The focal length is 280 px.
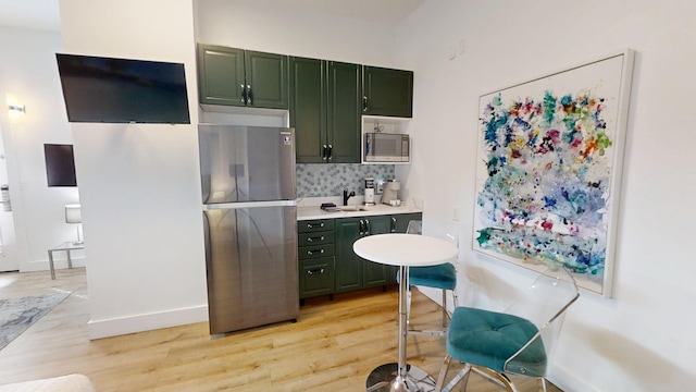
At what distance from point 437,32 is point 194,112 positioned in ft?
7.85

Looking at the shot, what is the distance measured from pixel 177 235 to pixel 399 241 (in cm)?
193

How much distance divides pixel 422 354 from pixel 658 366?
1.28 metres

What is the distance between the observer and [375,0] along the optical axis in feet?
9.46

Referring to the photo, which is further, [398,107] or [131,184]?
[398,107]

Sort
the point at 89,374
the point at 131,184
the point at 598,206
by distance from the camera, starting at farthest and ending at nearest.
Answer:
the point at 131,184
the point at 89,374
the point at 598,206

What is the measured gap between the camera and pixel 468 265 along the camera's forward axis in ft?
8.18

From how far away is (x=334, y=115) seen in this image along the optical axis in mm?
2953

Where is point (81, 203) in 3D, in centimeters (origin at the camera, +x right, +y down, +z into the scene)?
(-212, 6, 224)

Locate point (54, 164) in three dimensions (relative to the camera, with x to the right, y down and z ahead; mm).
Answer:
(-3682, -389, 3539)

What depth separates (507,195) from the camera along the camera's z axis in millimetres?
2057

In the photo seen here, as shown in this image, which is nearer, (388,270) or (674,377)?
(674,377)

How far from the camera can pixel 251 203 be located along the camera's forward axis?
2.32m

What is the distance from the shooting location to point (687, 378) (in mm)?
1258

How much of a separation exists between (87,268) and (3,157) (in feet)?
8.90

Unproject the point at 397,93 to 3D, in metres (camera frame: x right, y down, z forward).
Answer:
(0.55, -1.15, 3.14)

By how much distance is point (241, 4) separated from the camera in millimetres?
2879

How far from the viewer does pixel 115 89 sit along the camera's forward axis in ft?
6.70

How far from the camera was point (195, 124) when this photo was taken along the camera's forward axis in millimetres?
2416

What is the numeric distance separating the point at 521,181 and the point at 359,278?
1799 millimetres

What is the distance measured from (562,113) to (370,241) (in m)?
1.41

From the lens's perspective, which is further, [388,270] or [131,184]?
[388,270]

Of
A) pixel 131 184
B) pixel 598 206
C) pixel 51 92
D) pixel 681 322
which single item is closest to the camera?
pixel 681 322
